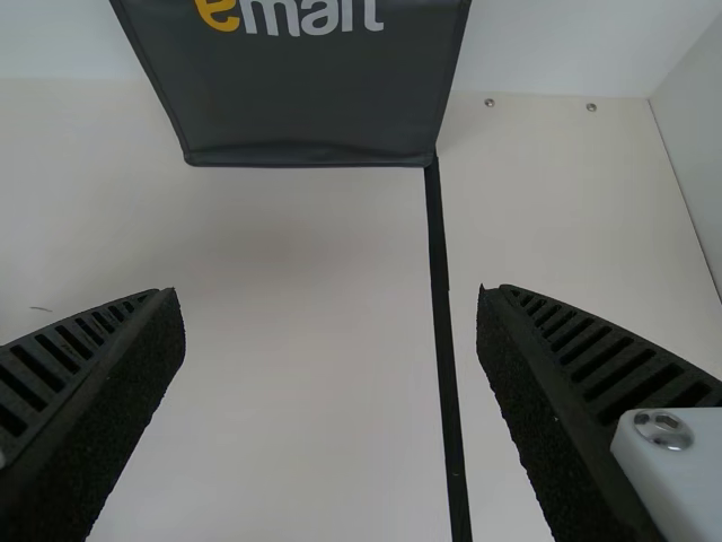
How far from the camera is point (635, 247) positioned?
1.653 ft

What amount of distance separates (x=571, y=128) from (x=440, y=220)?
236 millimetres

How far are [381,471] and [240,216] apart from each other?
304 mm

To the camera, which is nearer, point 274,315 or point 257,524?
point 257,524

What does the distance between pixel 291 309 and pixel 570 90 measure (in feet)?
1.565

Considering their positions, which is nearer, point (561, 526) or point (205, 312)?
point (561, 526)

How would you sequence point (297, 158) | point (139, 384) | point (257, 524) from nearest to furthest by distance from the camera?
1. point (139, 384)
2. point (257, 524)
3. point (297, 158)

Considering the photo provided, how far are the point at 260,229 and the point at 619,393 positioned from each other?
45.1cm

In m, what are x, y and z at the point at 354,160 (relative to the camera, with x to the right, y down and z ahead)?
(-0.008, -0.130, 0.524)

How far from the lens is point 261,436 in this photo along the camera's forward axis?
0.400 meters

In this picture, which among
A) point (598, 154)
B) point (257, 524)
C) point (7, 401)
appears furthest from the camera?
point (598, 154)

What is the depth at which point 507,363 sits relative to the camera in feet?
0.313

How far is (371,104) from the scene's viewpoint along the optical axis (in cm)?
44.5

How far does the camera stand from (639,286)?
19.02 inches

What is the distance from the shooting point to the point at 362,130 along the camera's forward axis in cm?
48.0

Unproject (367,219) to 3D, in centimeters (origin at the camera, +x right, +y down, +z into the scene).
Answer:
(0.6, -5.8, 50.3)

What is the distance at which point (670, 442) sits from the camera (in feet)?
0.199

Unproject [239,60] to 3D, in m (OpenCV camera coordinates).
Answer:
(-0.108, -0.186, 0.389)

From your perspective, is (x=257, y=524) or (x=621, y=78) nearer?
(x=257, y=524)

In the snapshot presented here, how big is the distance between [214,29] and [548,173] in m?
0.403

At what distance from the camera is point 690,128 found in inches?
20.76

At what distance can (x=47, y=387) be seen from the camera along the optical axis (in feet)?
0.246

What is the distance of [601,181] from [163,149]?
1.766 ft
